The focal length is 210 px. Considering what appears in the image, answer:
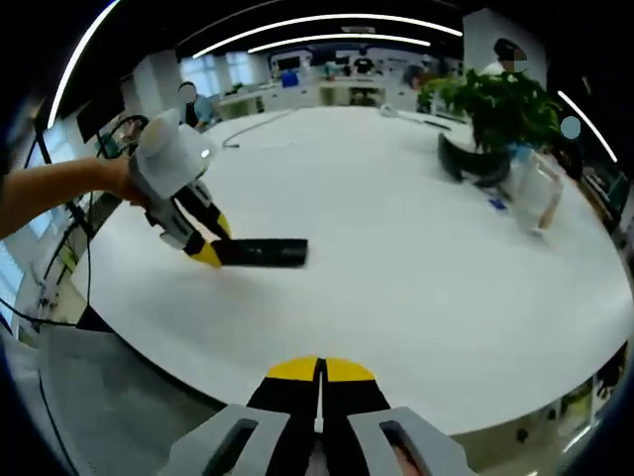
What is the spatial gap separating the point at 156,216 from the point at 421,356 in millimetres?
313

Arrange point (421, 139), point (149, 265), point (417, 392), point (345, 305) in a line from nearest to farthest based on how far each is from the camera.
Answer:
point (417, 392) → point (345, 305) → point (149, 265) → point (421, 139)

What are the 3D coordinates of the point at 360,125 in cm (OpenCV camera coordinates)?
(14.2, -44.2, 60.4)

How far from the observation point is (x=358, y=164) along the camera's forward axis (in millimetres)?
416

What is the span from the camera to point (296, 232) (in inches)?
11.82

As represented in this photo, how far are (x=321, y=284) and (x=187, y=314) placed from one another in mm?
182

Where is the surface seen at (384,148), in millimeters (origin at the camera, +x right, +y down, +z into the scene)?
(170, -274, 466)

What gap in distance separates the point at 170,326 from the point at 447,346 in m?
0.337

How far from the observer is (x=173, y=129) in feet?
0.394

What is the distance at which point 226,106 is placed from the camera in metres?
2.042

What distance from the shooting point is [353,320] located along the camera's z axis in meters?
0.210

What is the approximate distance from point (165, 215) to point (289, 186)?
0.805 ft

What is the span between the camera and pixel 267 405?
0.203 ft

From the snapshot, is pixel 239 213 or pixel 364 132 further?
pixel 364 132

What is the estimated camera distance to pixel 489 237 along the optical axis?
0.255 metres

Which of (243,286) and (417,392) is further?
(243,286)

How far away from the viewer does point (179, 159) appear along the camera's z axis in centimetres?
13.8
